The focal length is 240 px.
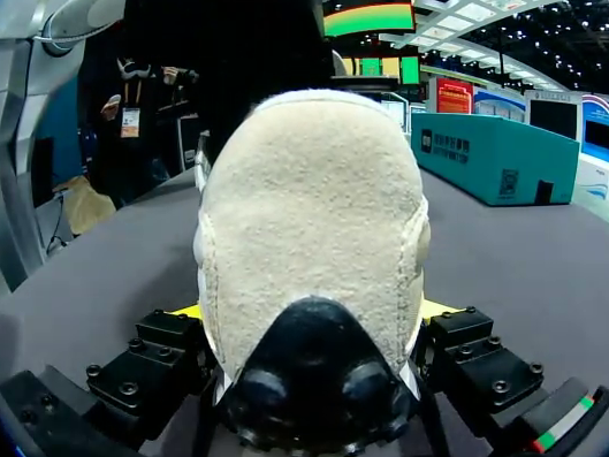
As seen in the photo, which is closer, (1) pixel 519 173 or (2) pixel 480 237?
(2) pixel 480 237

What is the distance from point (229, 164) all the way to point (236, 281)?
32 mm

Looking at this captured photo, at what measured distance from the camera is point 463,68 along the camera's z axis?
4.64 metres

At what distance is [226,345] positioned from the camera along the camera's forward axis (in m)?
0.06

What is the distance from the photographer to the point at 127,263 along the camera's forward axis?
0.648ft

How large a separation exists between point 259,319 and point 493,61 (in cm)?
839.0

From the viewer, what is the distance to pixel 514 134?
0.24m

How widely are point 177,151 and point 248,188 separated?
2.18m

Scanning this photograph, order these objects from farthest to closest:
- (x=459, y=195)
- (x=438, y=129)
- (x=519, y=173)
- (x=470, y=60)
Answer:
1. (x=470, y=60)
2. (x=438, y=129)
3. (x=459, y=195)
4. (x=519, y=173)

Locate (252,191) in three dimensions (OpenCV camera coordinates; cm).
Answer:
(-1.4, -1.0, 6.2)

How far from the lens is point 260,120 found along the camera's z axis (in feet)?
0.21

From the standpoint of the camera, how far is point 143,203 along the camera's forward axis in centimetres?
36.4

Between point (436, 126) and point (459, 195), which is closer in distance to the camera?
point (459, 195)

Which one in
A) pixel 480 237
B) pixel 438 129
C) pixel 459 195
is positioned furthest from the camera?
pixel 438 129

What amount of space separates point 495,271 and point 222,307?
21.7 centimetres

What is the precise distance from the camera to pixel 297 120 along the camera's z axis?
0.06 meters

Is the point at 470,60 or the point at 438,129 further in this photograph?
the point at 470,60

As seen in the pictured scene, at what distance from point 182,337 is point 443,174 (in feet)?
1.70

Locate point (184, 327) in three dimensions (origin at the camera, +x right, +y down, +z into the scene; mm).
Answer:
(-40, 34, 71)

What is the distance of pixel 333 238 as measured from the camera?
0.198 ft

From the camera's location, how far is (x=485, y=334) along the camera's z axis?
63 mm

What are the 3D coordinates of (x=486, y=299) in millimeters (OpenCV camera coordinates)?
(132, 56, 138)
